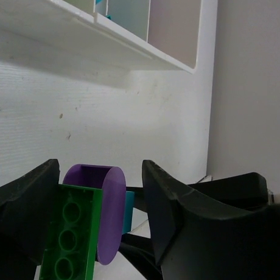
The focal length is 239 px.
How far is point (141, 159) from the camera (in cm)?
41.4
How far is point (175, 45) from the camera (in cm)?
32.5
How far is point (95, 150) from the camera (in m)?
0.317
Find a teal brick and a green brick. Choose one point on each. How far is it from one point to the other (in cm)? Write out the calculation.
Teal brick: at (128, 210), depth ≈ 18.1 cm
Green brick: at (69, 231), depth ≈ 13.5 cm
Offset across the image ≈ 3.7 cm
Depth offset = 18.1 − 13.5 = 4.6 cm
Distance = √(offset across the image² + depth offset²) = √(3.7² + 4.6²) = 5.9 cm
